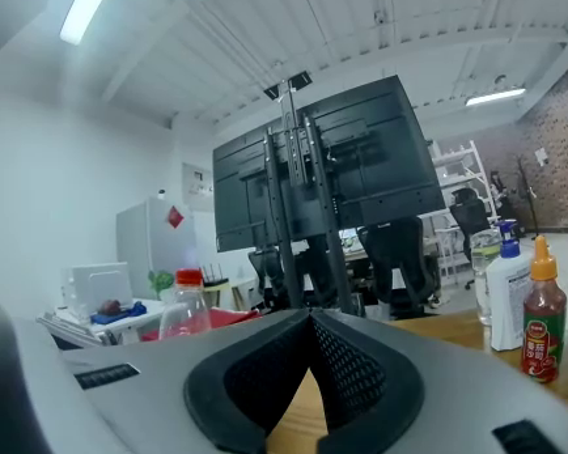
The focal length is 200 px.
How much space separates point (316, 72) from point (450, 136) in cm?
328.5

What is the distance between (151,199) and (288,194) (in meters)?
1.32

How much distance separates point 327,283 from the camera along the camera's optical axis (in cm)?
206.0

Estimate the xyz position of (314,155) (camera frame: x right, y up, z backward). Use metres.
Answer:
(0.127, 0.307, -0.806)

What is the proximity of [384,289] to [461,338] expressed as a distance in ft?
4.64

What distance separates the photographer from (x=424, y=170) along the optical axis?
708 millimetres

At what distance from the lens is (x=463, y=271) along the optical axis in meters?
2.40

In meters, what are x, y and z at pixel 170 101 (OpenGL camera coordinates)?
(-1.594, 1.661, -2.282)

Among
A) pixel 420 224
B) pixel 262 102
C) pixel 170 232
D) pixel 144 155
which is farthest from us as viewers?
pixel 262 102

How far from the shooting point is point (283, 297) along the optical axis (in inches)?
116.94

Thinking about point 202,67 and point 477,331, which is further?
point 202,67

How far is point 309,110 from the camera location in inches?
39.43

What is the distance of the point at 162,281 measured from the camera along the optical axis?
1163 millimetres

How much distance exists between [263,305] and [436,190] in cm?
336.2

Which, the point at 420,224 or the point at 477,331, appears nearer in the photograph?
the point at 477,331

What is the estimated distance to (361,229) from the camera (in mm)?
1667

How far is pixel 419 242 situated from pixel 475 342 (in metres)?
1.30

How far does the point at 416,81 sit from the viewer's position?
2287 millimetres

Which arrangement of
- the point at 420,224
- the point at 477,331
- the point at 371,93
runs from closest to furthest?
1. the point at 477,331
2. the point at 371,93
3. the point at 420,224

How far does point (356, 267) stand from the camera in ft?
10.23

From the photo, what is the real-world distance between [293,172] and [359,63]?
87.23 inches

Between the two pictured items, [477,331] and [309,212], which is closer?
[477,331]

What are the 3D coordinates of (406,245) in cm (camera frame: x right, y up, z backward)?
(95.2, -15.8, -138.6)
